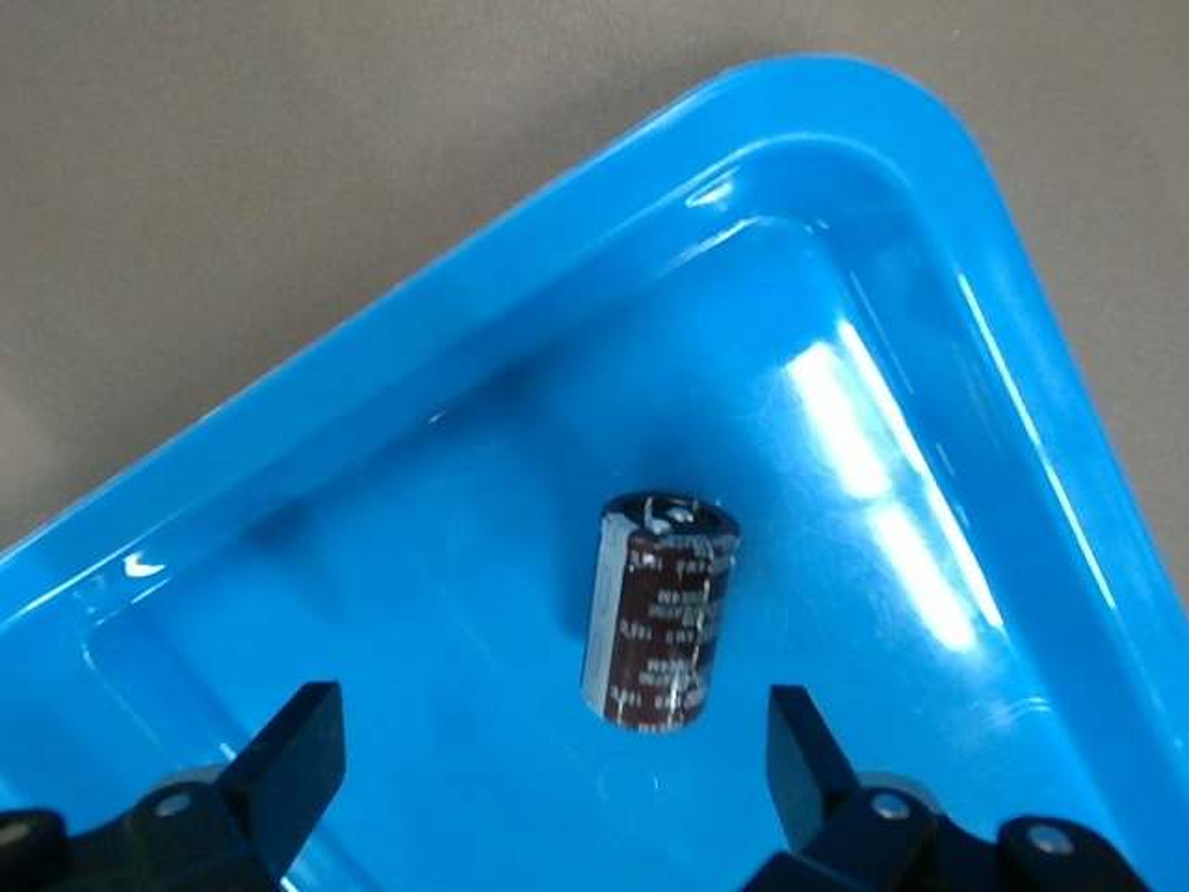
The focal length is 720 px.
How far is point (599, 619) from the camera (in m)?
0.153
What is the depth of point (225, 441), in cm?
13.9
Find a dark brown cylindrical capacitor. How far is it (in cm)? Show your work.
Pixel: (666, 549)
Opposite edges: (646, 731), (674, 497)
Size in pixels = sqrt((674 - 646)**2 + (731 - 497)**2) = 236 px
Physical size ~ 5.1 cm
Distance = focal length * physical size / size in pixels = 720 * 5.1 / 236 = 15.6 cm
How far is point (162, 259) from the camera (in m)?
0.164
